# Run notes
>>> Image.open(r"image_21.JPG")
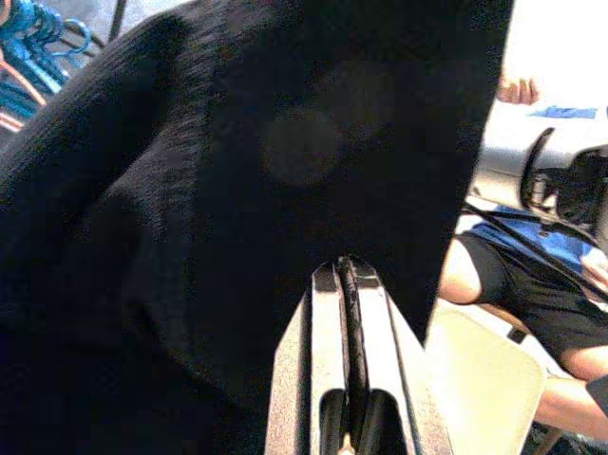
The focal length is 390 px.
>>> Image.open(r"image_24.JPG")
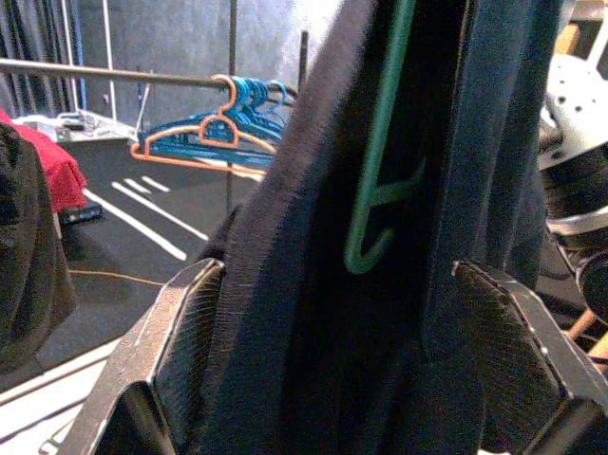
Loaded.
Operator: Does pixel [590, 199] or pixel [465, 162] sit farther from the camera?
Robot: pixel [590, 199]
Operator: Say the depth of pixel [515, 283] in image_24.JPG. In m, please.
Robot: approx. 0.087 m
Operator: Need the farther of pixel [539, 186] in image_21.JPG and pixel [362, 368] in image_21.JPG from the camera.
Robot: pixel [539, 186] in image_21.JPG
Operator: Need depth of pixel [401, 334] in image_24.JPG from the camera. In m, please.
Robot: approx. 0.126 m
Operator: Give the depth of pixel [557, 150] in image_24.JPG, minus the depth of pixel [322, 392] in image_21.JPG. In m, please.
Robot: 0.181 m
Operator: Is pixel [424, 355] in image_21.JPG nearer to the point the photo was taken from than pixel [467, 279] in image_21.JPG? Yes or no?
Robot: yes
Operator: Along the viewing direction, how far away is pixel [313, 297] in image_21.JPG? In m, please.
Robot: approx. 0.082 m
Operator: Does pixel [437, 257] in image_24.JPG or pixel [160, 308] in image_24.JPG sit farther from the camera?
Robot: pixel [437, 257] in image_24.JPG
